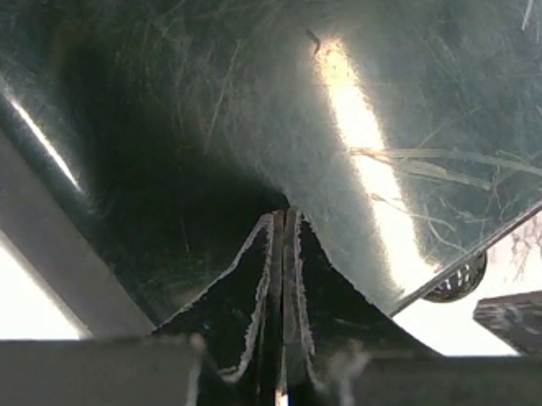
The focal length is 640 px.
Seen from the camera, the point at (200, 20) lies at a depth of 14cm.
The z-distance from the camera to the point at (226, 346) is 8cm.
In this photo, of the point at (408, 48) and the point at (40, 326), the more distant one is the point at (40, 326).
